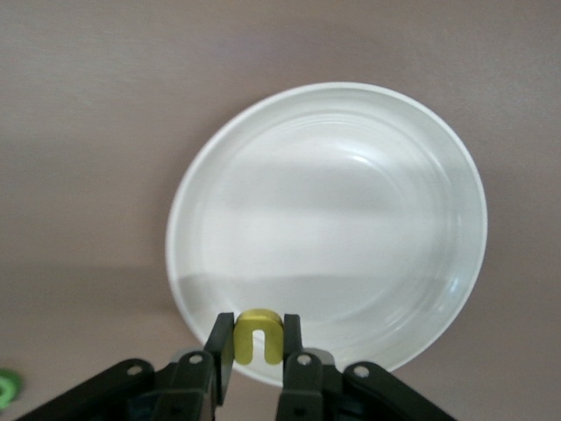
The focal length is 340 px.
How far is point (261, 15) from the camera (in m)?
0.19
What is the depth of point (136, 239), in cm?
21.7
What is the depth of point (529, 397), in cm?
28.5
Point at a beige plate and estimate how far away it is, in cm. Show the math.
Location: (333, 219)
Endpoints: (176, 193), (484, 249)
Span in pixels = √((484 − 176)² + (249 − 193)²) = 313 px
Real span ≈ 19.4 cm
Depth = focal length × real span / span in pixels = 340 × 19.4 / 313 = 21.1 cm
